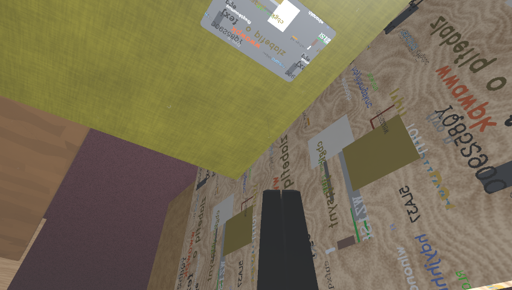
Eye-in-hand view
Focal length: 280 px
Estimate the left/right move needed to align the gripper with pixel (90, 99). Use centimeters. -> It comes to 16.3 centimeters left.
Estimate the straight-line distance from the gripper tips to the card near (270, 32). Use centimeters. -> 13.7 centimeters.
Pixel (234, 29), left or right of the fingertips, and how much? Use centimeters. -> 2.7 centimeters left, approximately.
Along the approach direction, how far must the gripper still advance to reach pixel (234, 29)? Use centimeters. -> Still 13.7 centimeters.
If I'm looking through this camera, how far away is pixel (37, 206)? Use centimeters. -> I'd say 40.1 centimeters.
